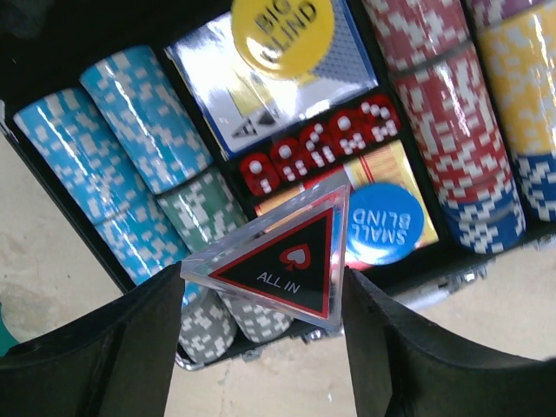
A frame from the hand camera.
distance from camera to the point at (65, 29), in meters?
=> The camera is separated from the point at (65, 29) by 0.177 meters.
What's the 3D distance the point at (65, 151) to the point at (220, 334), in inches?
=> A straight line from the point at (65, 151) to the point at (220, 334) would be 5.5 inches long.
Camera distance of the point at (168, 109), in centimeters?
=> The distance from the camera to the point at (168, 109) is 19.1 centimeters.
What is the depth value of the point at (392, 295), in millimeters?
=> The distance between the lens and the point at (392, 295) is 225 millimeters.
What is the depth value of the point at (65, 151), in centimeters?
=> The camera sees the point at (65, 151) at a depth of 19.4 centimeters.
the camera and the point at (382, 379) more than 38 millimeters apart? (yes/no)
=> yes
